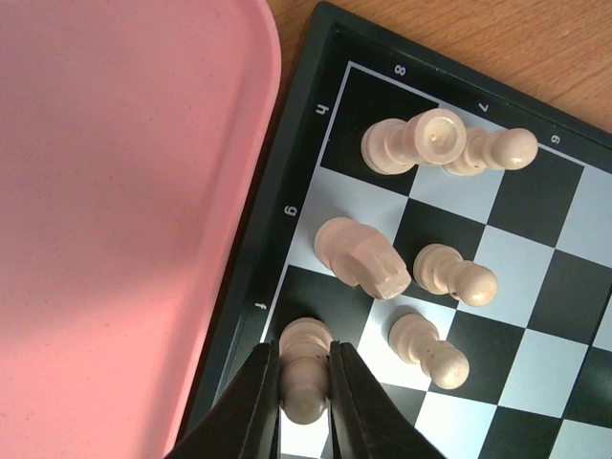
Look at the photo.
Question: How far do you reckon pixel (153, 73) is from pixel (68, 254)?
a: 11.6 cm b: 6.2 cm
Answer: b

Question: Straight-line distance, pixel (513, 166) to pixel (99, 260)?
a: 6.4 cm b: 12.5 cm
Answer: b

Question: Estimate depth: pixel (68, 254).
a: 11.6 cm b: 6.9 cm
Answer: a

